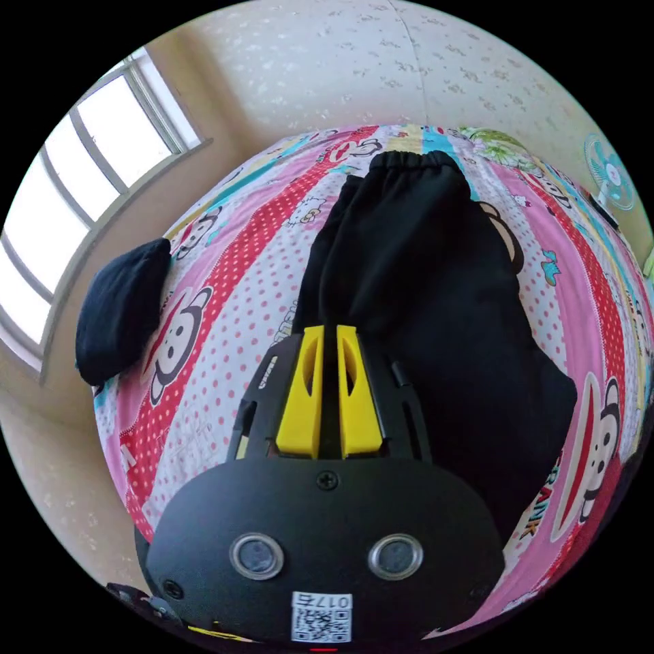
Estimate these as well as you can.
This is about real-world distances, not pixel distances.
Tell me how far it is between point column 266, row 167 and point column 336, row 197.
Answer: 24.5 in
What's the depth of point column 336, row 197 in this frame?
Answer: 13.5 in
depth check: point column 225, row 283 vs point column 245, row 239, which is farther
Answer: Point column 245, row 239
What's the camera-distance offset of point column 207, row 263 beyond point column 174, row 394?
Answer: 5.6 in
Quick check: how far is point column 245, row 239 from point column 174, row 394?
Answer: 13.1 in
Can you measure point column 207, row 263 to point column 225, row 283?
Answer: 5.4 in
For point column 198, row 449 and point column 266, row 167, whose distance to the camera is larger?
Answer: Point column 266, row 167
